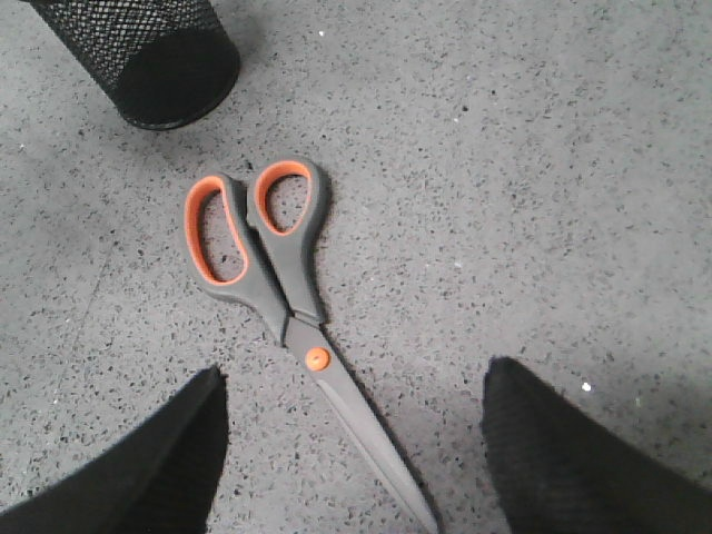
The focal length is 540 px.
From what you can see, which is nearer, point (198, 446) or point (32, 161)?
point (198, 446)

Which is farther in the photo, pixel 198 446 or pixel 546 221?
pixel 546 221

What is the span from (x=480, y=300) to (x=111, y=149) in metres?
0.236

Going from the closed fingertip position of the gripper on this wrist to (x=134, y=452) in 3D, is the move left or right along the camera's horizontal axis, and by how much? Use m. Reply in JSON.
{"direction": "left", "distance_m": 0.034}

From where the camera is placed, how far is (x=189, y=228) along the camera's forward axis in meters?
0.274

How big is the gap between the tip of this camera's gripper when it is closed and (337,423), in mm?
110

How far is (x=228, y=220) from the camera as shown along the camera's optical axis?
27.1 centimetres

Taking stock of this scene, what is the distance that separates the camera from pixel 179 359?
0.250m

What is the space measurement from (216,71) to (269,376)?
185 millimetres

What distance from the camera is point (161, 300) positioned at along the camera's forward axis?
26.8cm

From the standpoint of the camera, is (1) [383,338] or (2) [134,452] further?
(1) [383,338]

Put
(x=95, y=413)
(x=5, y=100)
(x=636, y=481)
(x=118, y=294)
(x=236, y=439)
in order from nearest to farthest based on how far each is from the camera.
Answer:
(x=636, y=481)
(x=236, y=439)
(x=95, y=413)
(x=118, y=294)
(x=5, y=100)

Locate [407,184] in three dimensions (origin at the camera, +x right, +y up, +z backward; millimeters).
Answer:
(23, 35, -268)

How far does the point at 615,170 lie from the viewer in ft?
0.807

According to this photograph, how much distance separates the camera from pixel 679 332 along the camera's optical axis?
20.8cm

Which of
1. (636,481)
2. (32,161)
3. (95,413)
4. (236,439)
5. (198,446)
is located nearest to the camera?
(636,481)

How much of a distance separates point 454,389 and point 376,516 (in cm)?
5.5

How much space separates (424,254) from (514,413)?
15.4cm

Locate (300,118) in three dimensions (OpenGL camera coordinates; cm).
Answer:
(-3.3, 7.7, -30.6)

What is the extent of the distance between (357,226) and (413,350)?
0.069m

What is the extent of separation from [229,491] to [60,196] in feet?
0.666

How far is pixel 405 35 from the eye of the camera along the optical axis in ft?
1.047

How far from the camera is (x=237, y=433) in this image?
228mm

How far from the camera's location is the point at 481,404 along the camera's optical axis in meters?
0.212

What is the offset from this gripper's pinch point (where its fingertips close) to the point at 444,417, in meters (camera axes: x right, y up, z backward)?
(0.032, -0.031, -0.095)

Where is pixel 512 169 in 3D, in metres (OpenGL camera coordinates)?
(0.072, 0.041, -0.258)

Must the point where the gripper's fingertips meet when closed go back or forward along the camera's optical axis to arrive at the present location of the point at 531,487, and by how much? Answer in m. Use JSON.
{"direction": "back", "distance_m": 0.027}
